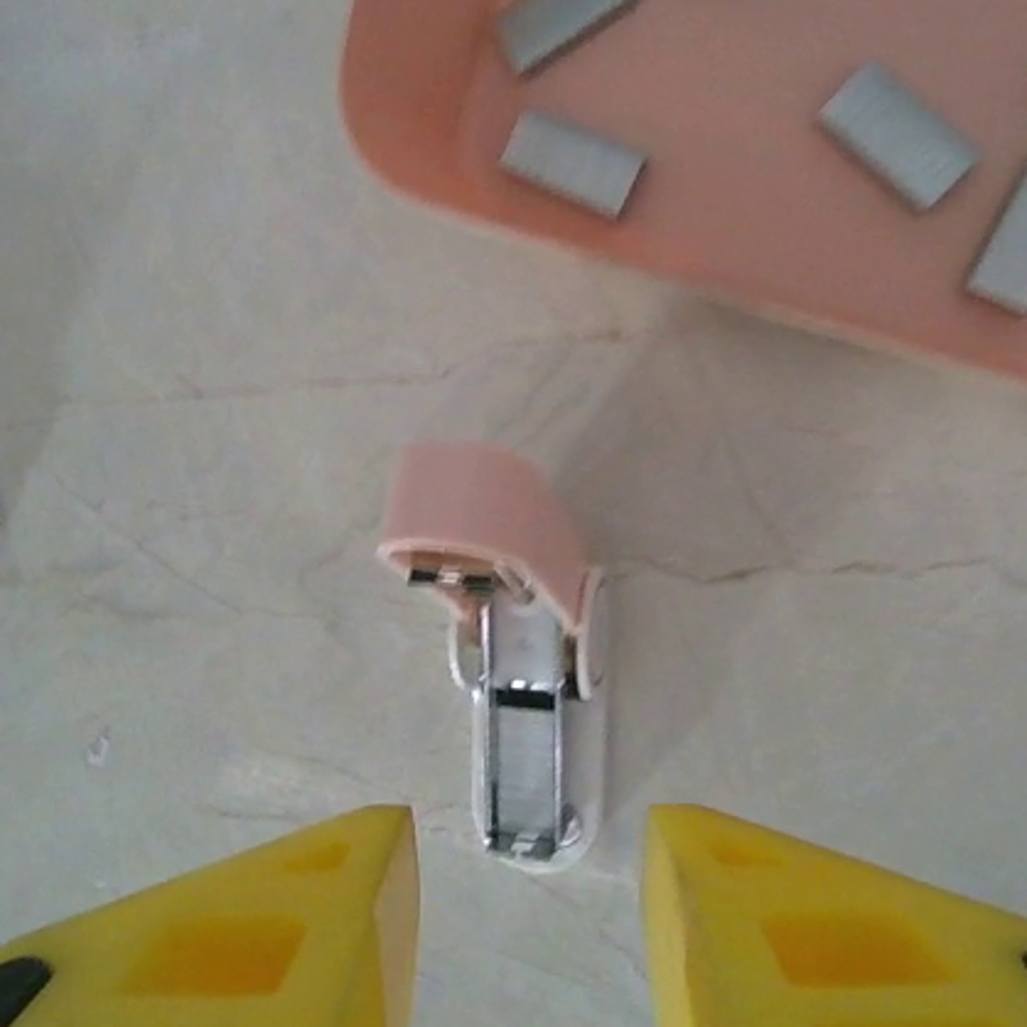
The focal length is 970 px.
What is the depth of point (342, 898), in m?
0.072
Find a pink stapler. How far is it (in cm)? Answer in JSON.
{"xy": [527, 713], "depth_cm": 18.7}
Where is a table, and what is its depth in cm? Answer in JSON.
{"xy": [106, 195], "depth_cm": 22.3}
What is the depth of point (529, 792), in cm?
19.1
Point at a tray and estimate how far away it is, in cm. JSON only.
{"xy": [743, 121], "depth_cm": 18.3}
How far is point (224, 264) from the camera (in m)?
0.217
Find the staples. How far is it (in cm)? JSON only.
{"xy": [902, 138], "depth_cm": 17.2}
